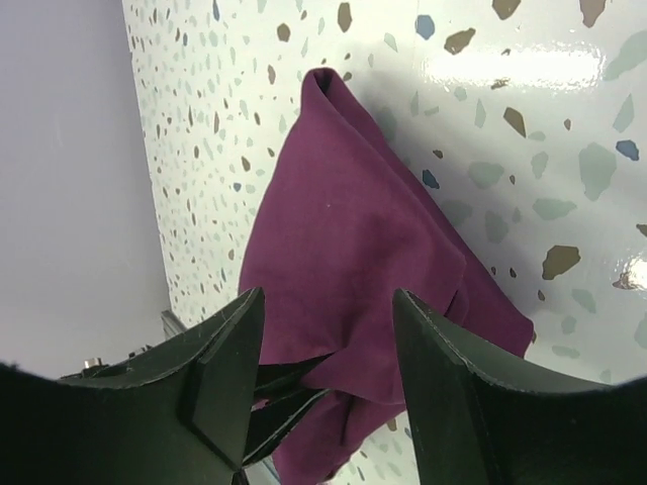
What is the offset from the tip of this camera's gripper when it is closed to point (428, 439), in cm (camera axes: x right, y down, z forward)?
(2.5, 2.9, -5.2)

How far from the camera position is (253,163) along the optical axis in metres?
0.423

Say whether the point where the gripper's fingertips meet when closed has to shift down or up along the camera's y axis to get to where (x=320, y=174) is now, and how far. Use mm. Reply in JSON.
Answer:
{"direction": "up", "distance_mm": 62}

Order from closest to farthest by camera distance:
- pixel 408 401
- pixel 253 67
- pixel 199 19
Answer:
pixel 408 401, pixel 253 67, pixel 199 19

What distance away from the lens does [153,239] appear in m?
0.806

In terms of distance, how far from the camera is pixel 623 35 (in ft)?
0.546

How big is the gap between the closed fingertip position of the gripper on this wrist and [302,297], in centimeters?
13.6

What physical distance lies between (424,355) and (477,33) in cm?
18.8

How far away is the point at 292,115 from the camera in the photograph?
351mm

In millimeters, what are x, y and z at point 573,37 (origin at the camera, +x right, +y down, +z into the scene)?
(111, -97, 180)

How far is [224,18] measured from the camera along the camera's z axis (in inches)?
15.52

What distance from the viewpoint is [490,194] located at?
0.230 m

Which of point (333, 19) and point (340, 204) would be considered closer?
point (340, 204)

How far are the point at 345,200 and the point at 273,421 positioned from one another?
0.127 metres

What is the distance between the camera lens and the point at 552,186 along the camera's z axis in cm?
20.4

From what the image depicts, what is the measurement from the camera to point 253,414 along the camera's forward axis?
20.4 centimetres

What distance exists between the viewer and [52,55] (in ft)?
1.988

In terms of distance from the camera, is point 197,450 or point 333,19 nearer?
point 197,450

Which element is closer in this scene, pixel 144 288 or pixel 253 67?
pixel 253 67

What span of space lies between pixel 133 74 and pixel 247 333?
2.241 feet

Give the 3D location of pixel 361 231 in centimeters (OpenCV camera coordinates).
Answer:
(1.7, -0.9, 22.3)

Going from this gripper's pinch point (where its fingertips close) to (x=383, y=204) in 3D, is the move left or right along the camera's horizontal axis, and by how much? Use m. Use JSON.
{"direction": "right", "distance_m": 0.029}

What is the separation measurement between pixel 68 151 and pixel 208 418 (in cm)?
73.9

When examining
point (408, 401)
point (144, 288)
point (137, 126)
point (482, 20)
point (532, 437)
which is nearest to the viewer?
point (532, 437)

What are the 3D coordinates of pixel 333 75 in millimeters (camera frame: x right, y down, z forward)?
(1, -113, 259)

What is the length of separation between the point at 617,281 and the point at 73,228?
2.600ft

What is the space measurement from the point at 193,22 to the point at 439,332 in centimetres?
48.1
